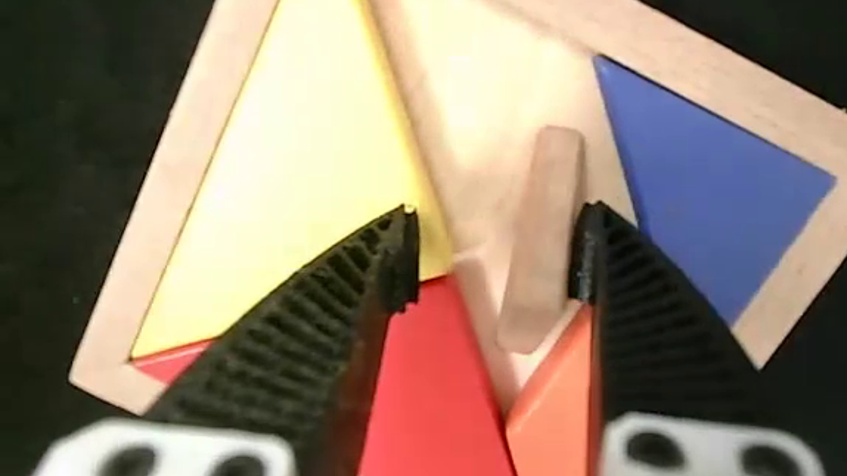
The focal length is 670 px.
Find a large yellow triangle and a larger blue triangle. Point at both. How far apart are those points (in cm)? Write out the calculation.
Large yellow triangle: pixel (316, 156), depth ≈ 13.0 cm
Larger blue triangle: pixel (723, 198), depth ≈ 12.8 cm
Gap in the image plane ≈ 7.9 cm
Depth gap = 13.0 − 12.8 = 0.2 cm
Total distance = √(gap in the image plane² + depth gap²) = √(7.9² + 0.2²) = 7.9 cm
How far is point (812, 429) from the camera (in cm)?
14.3
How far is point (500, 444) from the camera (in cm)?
14.1
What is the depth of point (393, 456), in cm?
14.5
